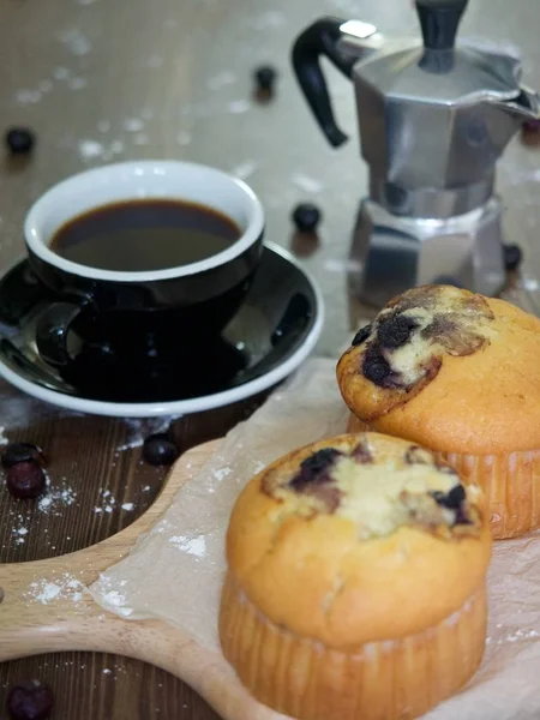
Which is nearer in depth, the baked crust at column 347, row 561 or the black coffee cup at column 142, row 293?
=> baked crust
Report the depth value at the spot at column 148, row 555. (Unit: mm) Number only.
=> 500
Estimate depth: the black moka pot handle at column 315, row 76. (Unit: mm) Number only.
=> 657
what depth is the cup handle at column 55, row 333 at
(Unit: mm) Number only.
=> 546
